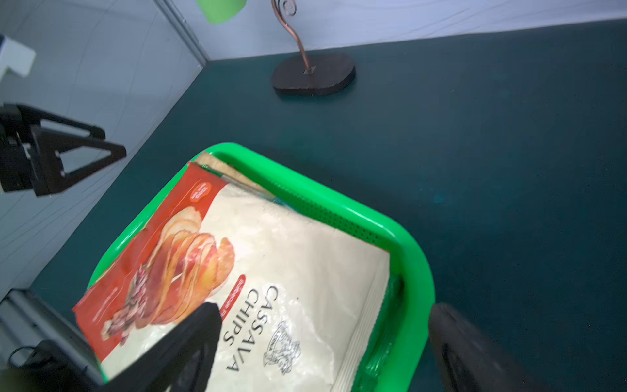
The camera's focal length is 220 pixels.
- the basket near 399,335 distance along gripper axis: 52 mm
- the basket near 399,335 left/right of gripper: right
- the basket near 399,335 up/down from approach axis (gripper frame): down: 96 mm
